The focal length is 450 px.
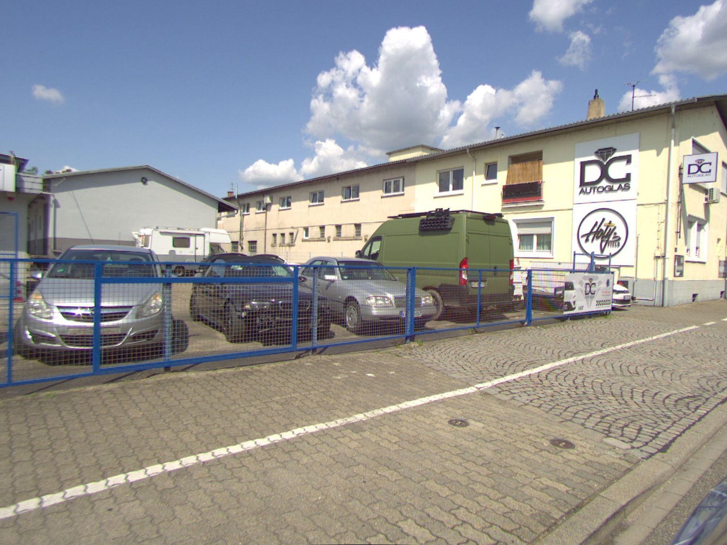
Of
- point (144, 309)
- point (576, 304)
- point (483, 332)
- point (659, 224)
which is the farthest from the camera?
point (659, 224)

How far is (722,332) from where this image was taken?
34.3 ft

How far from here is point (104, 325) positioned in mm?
5229

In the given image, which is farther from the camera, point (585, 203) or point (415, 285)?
point (585, 203)

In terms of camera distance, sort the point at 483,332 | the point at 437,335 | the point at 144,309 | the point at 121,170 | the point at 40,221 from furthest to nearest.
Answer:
the point at 40,221 → the point at 121,170 → the point at 483,332 → the point at 437,335 → the point at 144,309

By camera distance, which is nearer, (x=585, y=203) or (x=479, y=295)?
(x=479, y=295)

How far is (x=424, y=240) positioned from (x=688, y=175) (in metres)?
12.1

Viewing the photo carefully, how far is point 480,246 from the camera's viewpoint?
410 inches

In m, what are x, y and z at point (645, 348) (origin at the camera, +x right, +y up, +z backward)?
(4.99, -1.29, -8.00)

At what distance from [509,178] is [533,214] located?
6.87 ft

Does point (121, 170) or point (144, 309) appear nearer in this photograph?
point (144, 309)

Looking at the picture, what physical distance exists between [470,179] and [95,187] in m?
24.0

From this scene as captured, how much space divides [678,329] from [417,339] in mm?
6938

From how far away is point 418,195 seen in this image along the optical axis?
26448 mm

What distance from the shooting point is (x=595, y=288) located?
12.3 m

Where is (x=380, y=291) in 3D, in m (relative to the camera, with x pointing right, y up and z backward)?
(0.32, -0.35, -8.48)

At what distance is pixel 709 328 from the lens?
1100 centimetres

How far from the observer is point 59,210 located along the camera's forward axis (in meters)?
28.3

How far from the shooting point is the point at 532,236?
21.6 meters

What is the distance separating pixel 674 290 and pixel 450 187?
11874 mm

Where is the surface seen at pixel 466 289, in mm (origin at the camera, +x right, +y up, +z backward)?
(1982, -308, -8657)

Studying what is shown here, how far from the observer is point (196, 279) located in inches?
206

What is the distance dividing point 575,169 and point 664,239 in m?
4.49
